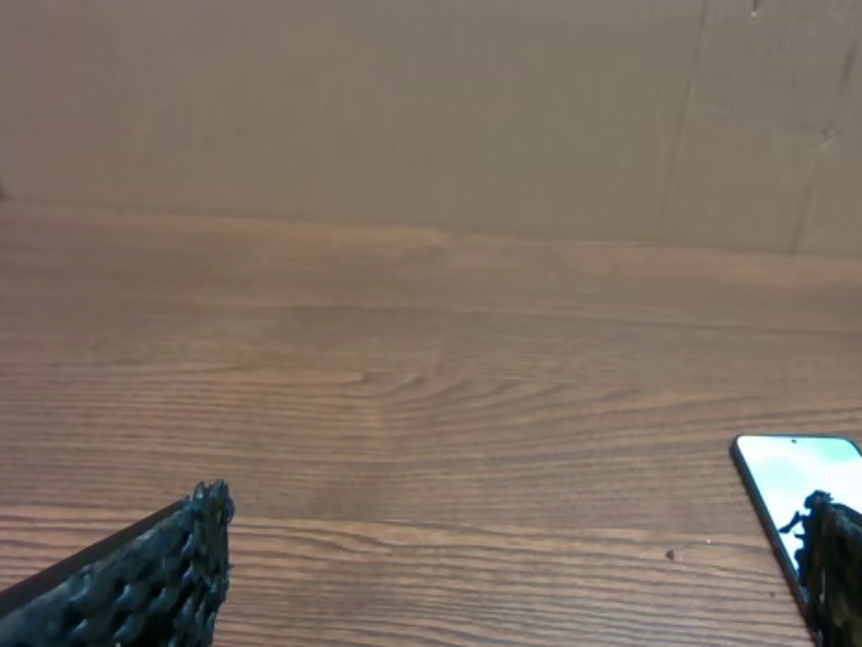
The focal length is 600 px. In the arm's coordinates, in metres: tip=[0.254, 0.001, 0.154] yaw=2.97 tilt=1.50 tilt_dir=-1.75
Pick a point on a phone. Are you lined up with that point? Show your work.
Phone: pixel (792, 464)
Spot straight below the gripper: below the picture
Offset right in the picture ≈ 0.170 m
Offset up in the picture ≈ 0.186 m
Picture right, in the arm's axes = (cos(yaw), sin(yaw)) = (cos(2.97), sin(2.97)) = (-0.985, 0.171)
Picture up, in the arm's axes = (-sin(yaw), cos(yaw)) = (-0.171, -0.985)
Move = offset right × picture right + offset up × picture up = 0.170 × (-0.985, 0.171) + 0.186 × (-0.171, -0.985) = (-0.199, -0.154) m
New position = tip + move = (0.254, 0.001) + (-0.199, -0.154) = (0.055, -0.153) m
Distance to move = √((-0.199)² + (-0.154)²) = 0.252 m
Lined up (within 0.02 m)? 0.252 ≥ 0.02, so no
